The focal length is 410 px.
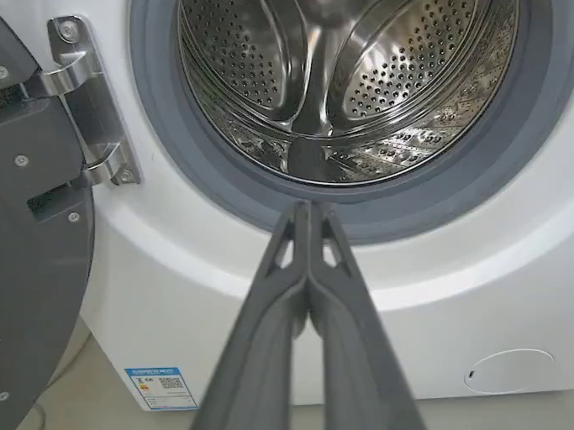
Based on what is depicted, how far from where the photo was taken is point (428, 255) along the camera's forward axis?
0.42 metres

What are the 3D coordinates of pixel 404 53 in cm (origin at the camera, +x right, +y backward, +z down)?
(19.0, -64.6, -26.3)

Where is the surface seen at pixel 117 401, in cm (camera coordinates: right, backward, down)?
(-25.9, -66.1, 28.4)

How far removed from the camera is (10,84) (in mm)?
257

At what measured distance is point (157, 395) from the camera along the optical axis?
0.58m

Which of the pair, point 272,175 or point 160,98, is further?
point 272,175

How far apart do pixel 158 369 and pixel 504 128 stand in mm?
482

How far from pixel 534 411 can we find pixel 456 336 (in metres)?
0.22

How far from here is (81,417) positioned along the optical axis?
649mm

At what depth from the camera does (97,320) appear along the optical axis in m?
0.47

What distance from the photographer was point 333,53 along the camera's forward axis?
65.5 cm

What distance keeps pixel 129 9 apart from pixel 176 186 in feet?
0.50

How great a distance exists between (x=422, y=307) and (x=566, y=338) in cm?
19.5

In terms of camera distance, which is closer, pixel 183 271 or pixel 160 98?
pixel 160 98

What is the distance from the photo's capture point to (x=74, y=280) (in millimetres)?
342

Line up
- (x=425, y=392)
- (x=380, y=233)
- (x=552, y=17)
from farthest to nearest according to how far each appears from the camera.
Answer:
(x=425, y=392)
(x=380, y=233)
(x=552, y=17)

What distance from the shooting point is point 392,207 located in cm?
41.4

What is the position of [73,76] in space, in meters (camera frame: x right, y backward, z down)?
(-0.149, -0.291, -0.097)

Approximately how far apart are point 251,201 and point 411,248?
6.63 inches

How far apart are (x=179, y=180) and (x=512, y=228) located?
324 millimetres

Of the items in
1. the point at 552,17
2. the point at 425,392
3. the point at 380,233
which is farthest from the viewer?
the point at 425,392

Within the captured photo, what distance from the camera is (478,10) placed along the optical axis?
0.59m
